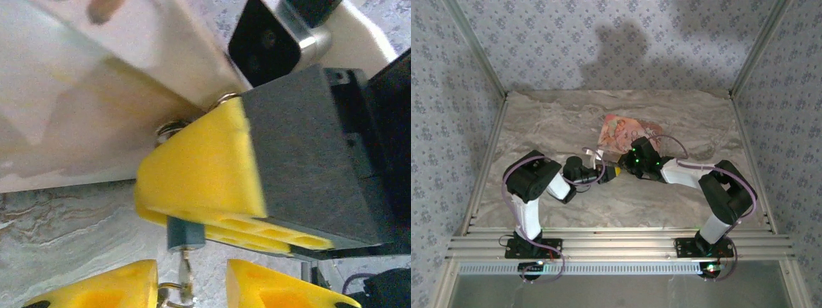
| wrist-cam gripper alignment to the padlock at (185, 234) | left by 0.2 cm, then up by 1.8 cm |
